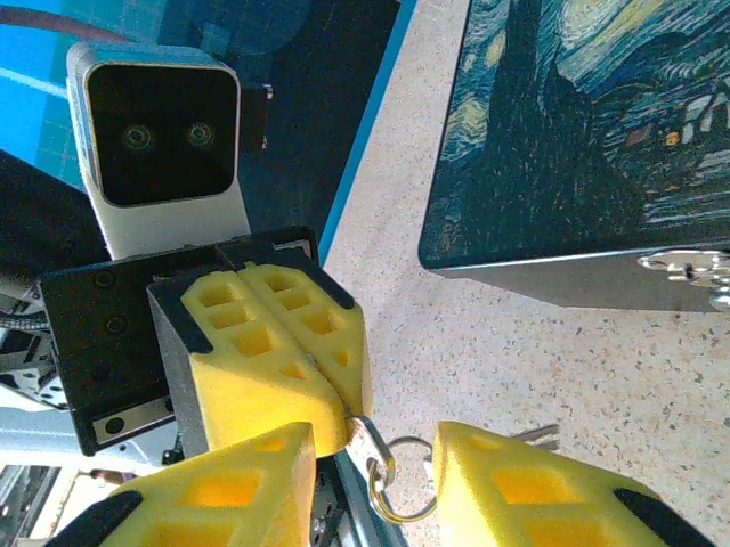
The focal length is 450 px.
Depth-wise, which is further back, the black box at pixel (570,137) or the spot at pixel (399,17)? spot at pixel (399,17)
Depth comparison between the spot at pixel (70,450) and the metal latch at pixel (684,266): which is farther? spot at pixel (70,450)
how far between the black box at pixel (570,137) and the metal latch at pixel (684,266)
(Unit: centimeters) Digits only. 5.5
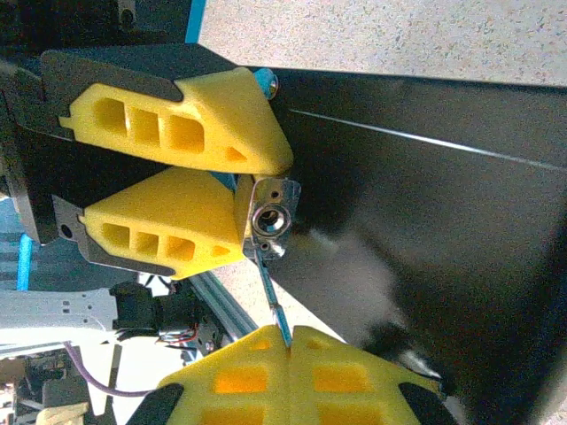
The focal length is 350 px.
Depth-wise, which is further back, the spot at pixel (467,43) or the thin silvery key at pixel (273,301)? spot at pixel (467,43)
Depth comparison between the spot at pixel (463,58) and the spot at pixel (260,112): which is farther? spot at pixel (463,58)
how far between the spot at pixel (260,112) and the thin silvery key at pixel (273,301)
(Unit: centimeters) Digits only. 5.9
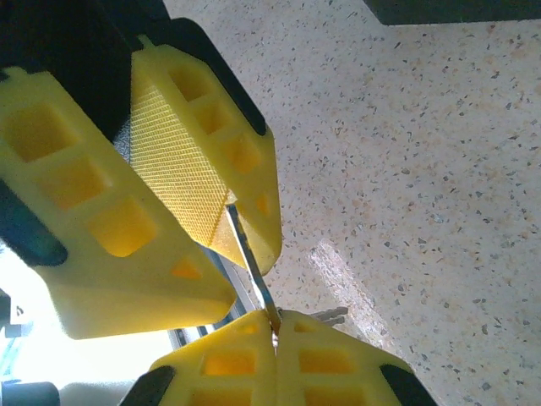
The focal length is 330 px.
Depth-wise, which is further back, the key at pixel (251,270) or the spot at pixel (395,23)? spot at pixel (395,23)
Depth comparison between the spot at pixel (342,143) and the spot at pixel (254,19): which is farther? spot at pixel (254,19)
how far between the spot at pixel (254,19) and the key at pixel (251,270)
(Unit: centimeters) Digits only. 27.7
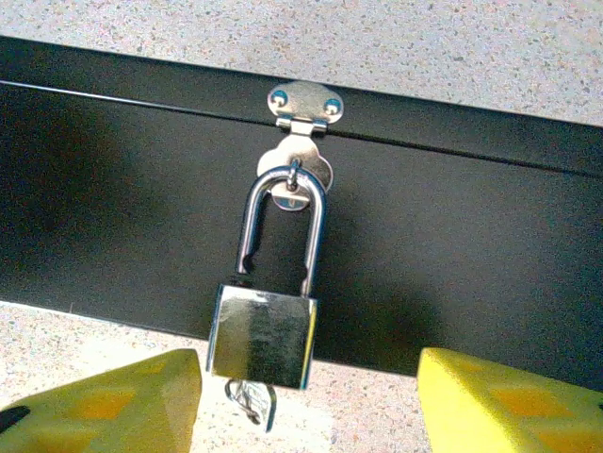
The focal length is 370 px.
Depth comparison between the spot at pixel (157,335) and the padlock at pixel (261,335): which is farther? spot at pixel (157,335)
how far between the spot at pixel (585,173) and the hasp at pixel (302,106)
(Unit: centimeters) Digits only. 8.8
